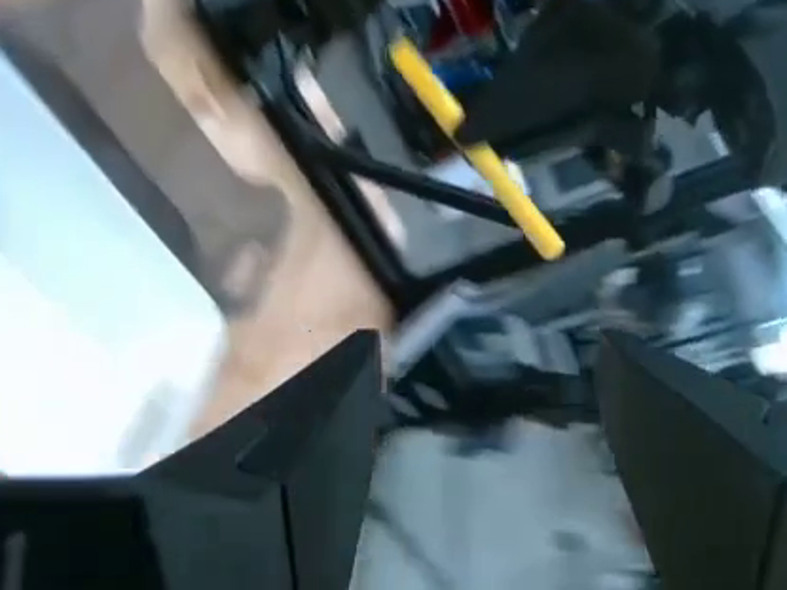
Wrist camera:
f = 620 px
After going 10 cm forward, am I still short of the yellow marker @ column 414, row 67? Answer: yes
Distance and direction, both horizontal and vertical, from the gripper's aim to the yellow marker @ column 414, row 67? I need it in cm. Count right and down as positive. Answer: -2.0, -4.1
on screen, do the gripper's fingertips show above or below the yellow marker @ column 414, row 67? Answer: below
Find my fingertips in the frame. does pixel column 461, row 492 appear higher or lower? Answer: lower
